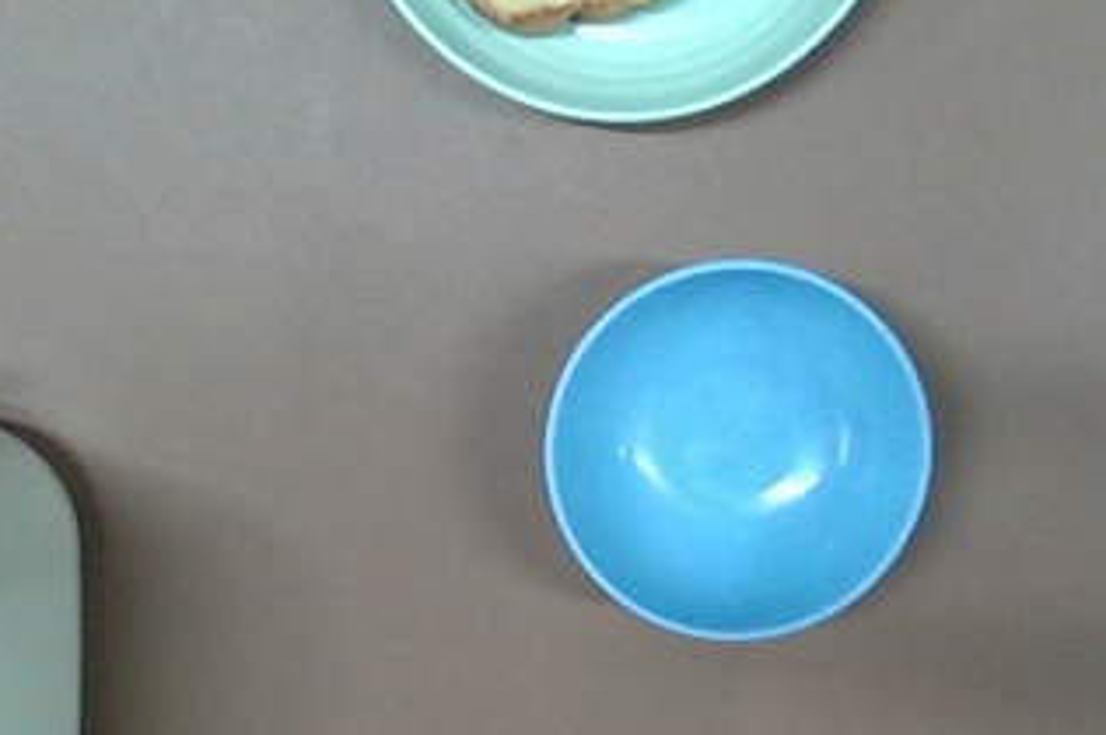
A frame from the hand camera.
How far is the blue bowl near (743, 425) from me, looking through this camera? Measure in m. Tell me briefly.
=> 0.517 m, roughly.
Can I get the width of the blue bowl near (743, 425)? Measure in m. Tell me briefly.
=> 0.134 m or so.
